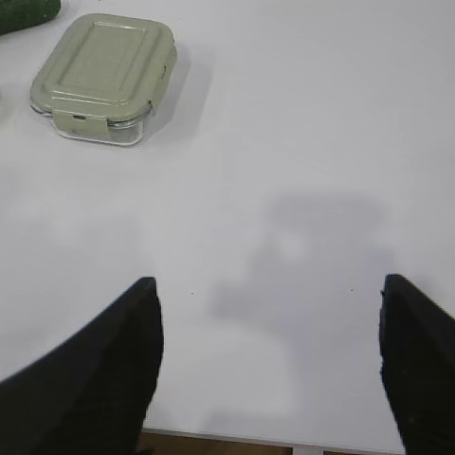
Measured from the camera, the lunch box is 40.7 cm away.
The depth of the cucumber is 50.8 cm.
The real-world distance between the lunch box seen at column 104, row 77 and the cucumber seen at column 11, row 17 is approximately 19.4 cm.
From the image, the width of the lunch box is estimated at 10.7 cm.
